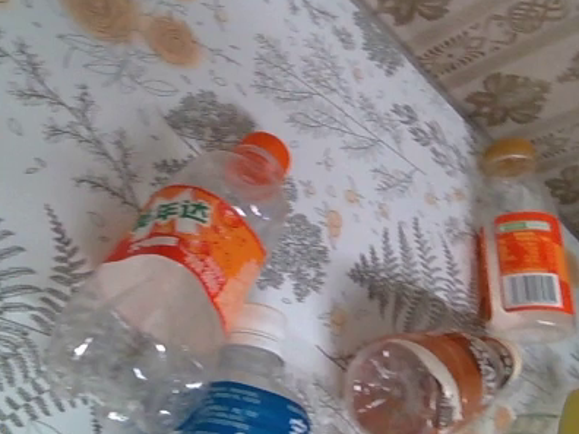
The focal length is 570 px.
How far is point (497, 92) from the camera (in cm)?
50.4
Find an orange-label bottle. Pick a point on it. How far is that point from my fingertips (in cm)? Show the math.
Where the fingertips would meet: at (276, 418), depth ≈ 9.4 cm
Orange-label bottle: at (187, 224), depth ≈ 22.2 cm
Forward = object depth - fingertip depth = 22.2 - 9.4 = 12.8 cm
Right of the fingertips ≈ -3.2 cm
Down from the fingertips ≈ -2.9 cm
Distance = √(forward² + right² + down²) = √(12.8² + (-3.2)² + (-2.9)²) = 13.5 cm
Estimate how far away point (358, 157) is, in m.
0.383
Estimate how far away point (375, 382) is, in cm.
30.0
